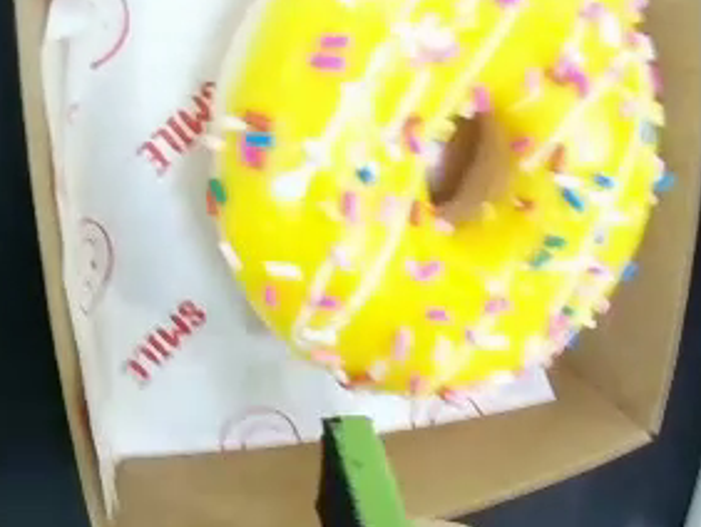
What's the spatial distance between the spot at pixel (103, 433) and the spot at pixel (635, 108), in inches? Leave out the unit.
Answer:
4.8
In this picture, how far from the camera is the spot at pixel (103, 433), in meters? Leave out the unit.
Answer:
0.174
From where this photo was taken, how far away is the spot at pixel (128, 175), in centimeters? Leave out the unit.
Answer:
16.3
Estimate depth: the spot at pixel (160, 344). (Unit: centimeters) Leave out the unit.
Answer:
17.8
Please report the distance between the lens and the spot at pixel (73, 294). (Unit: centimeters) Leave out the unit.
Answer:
14.8
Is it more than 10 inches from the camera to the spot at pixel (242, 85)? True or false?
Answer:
False
